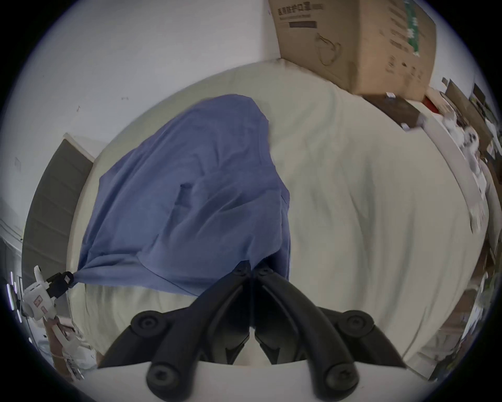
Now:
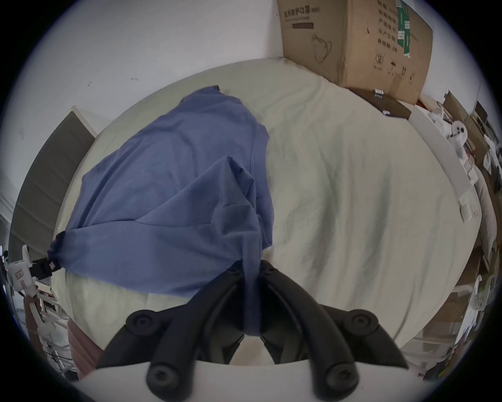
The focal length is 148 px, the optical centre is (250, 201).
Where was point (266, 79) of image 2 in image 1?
[273, 90]
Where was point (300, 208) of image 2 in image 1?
[338, 270]
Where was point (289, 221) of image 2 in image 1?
[328, 284]
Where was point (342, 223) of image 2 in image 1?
[373, 277]
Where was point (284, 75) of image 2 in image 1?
[292, 83]
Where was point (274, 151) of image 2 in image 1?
[307, 202]
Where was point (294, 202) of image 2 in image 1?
[333, 264]
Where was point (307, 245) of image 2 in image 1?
[343, 303]
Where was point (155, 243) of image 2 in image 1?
hidden
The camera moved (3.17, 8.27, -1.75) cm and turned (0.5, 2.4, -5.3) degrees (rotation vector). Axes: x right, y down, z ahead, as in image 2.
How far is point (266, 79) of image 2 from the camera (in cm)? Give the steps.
In image 1: (273, 90)
Lens distortion: too large to triangulate
Depth ≈ 36.9 cm
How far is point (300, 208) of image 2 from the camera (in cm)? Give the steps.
In image 1: (338, 270)
Lens distortion: too large to triangulate
Depth ≈ 16.3 cm
